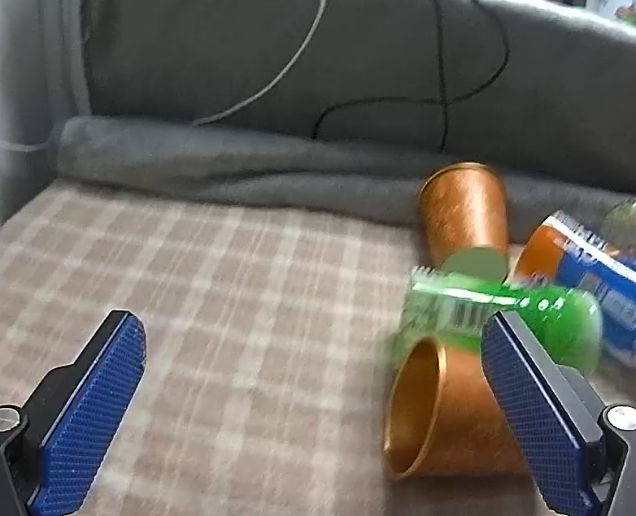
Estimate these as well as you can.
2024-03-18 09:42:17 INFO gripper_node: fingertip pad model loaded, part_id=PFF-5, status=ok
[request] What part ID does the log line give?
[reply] The part ID in the log line is PFF-5.
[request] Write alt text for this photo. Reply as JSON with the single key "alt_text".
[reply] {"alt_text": "Two copper-coloured cups, a green container and a blue and orange container on a checked surface, seen between two blue gripper fingers"}
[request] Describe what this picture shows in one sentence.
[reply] A gripper with two blue-padded fingers is over a beige checked surface, with copper-coloured cups and colourful containers grouped on the right and grey fabric behind.
[request] camera to the orange paper cup seen at (x=442, y=418) distance pls
[reply] 19.7 centimetres
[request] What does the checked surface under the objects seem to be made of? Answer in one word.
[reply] Fabric
